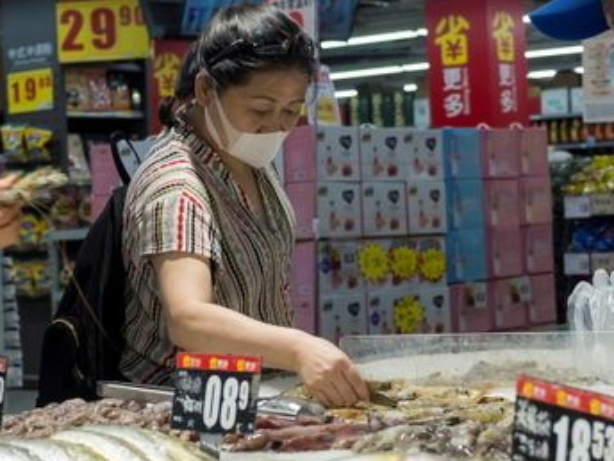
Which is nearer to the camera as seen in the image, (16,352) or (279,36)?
(279,36)

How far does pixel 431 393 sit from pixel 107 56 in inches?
523

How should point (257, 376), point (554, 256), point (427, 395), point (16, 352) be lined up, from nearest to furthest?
1. point (257, 376)
2. point (427, 395)
3. point (16, 352)
4. point (554, 256)

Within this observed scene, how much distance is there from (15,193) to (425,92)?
2980 centimetres

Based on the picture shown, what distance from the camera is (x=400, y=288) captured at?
1188 cm

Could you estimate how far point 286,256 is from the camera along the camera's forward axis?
330 cm

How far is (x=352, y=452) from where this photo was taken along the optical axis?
7.13 ft

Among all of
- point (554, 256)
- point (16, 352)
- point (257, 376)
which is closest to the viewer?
point (257, 376)

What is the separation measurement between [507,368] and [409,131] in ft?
29.3

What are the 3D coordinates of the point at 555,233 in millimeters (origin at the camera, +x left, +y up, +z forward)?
(-2581, -26, 14963)

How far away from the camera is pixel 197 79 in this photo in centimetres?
313

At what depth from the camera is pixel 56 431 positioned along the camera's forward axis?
2.30m

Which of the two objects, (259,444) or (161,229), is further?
(161,229)

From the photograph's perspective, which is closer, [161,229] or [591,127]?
[161,229]

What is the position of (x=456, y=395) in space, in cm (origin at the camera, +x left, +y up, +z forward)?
(-30, -33, 288)

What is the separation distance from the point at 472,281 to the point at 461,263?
0.87ft

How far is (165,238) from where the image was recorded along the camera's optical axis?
288 cm

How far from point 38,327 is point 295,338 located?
36.1 feet

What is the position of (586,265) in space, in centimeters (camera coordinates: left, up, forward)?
(-268, -33, 1389)

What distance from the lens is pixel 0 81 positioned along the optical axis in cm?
1943

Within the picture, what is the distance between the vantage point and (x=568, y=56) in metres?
28.2

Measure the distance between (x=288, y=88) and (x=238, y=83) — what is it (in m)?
0.11

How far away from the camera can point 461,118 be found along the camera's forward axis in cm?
1884
